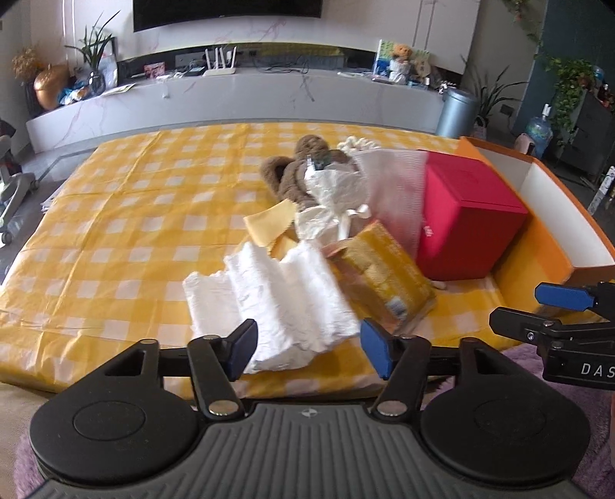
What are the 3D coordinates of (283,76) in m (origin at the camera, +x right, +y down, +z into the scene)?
(-0.146, -1.047, 1.431)

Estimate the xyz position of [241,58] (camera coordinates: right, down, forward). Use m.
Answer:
(-0.432, -1.280, 1.493)

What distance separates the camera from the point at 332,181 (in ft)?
0.957

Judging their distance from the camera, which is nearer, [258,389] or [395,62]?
[258,389]

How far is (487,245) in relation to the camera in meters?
0.284

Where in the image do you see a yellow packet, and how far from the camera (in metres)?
[384,276], 0.257 metres

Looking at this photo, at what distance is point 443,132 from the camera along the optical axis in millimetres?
1621

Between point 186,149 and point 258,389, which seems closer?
point 258,389

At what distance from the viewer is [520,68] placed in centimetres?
151.6

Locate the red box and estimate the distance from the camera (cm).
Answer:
(465, 219), 25.0 cm

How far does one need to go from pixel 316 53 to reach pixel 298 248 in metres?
1.819

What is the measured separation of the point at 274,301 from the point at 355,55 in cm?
195.7

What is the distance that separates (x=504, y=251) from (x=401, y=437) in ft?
1.166

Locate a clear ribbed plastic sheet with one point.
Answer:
[396,188]

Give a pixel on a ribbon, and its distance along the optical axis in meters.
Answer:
(334, 200), 0.297 meters

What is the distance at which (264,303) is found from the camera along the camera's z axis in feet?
0.724

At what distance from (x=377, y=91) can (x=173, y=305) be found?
1763mm

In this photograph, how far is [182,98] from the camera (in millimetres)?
1424

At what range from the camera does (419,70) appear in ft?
5.098

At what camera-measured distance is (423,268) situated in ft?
1.028

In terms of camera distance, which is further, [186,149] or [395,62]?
[395,62]

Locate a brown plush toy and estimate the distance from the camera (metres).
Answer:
(296, 169), 0.353 metres

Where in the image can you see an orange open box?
(557, 215)
